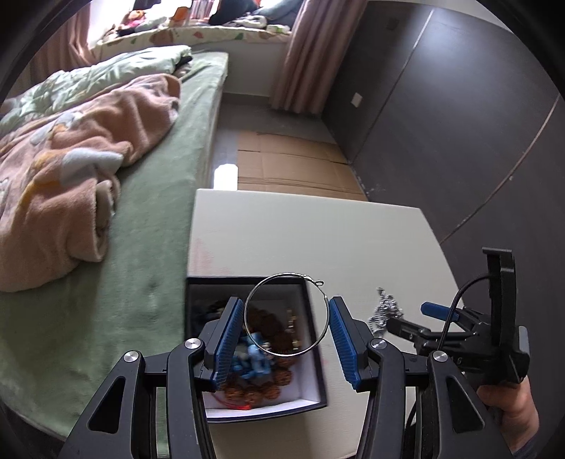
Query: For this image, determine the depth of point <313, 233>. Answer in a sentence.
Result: The z-distance from the camera to point <313, 233> is 298 millimeters.
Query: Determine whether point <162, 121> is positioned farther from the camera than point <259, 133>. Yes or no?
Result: no
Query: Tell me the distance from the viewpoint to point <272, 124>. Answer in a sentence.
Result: In this image, the depth of point <272, 124> is roughly 1336 millimeters.
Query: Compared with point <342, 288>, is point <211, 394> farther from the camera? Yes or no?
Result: no
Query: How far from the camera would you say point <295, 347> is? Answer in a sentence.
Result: Looking through the camera, point <295, 347> is about 182 millimeters away.
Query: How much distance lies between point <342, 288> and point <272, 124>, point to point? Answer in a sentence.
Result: In the real scene, point <342, 288> and point <272, 124> are separated by 1402 millimeters, point to point.
